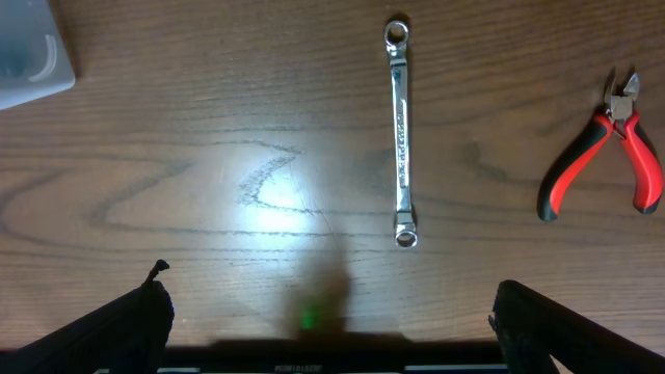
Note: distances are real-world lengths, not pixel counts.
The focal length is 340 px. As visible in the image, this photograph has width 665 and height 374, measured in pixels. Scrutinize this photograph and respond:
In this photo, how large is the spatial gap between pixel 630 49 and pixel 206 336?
417 mm

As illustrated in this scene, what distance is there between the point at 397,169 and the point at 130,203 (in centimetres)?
22.1

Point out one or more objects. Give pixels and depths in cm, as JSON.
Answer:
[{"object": "wrench", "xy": [399, 130], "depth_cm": 23.6}, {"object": "pliers", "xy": [643, 166], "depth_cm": 23.0}, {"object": "container", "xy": [32, 62], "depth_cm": 23.0}]

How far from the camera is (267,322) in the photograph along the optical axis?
12.93 inches

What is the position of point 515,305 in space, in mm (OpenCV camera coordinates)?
(47, 31, 85)

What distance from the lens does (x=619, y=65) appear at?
216mm

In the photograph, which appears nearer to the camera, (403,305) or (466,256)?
(466,256)

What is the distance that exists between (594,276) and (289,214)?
26.3 cm

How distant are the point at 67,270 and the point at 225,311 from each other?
6.08 inches

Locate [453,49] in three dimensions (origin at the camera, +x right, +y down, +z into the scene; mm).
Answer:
(81, -88, 218)

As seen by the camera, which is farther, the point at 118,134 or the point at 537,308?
the point at 118,134

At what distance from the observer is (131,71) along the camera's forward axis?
236mm

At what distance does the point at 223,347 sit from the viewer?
34.7 cm

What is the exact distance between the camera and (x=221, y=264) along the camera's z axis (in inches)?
11.88

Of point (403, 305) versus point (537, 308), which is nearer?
point (537, 308)

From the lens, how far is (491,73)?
0.222 m

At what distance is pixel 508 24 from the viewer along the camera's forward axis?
8.26 inches

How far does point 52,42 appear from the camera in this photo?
0.749 feet
